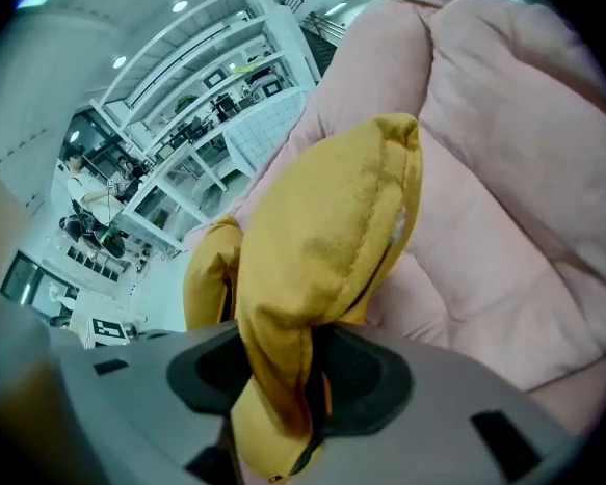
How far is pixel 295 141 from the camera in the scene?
242mm

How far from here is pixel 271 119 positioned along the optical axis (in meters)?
0.840

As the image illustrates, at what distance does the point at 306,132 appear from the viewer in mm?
228

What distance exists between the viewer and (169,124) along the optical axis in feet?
3.366

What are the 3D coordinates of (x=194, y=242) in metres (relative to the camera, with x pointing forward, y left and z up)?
(0.309, 0.243, 0.001)

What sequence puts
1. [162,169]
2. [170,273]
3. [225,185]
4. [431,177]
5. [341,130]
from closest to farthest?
[431,177]
[341,130]
[162,169]
[170,273]
[225,185]

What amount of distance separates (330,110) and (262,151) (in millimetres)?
962

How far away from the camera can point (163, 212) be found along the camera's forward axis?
2.172 meters

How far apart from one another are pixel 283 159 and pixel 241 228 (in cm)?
15.5

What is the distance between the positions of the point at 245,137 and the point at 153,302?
180.9 centimetres

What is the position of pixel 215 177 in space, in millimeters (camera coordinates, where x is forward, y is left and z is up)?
(1558, 981, 750)

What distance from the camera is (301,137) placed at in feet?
0.770

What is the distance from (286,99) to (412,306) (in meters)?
1.142

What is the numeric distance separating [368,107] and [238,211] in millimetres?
288

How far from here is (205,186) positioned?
5.530 feet

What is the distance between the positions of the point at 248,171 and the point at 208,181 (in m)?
1.076

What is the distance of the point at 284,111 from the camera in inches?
32.03

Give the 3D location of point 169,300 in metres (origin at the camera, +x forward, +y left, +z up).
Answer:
(1.103, 1.205, -0.532)

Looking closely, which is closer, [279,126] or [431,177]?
[431,177]

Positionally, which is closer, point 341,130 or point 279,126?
point 341,130

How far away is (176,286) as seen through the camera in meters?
1.169

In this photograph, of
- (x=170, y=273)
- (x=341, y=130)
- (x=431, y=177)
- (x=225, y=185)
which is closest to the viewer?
(x=431, y=177)
